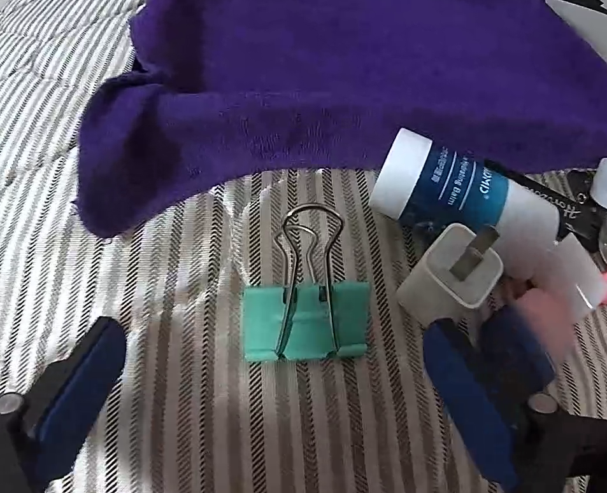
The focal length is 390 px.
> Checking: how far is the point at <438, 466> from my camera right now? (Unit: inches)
4.4in.
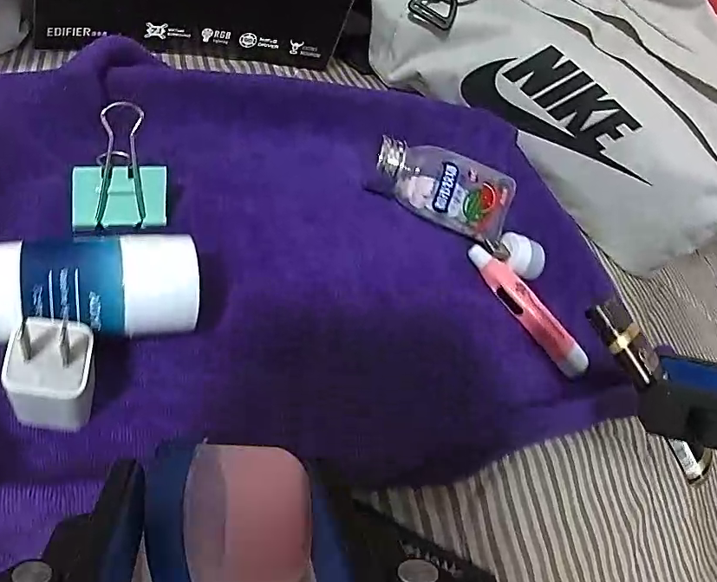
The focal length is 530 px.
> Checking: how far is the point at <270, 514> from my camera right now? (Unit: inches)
4.0in.
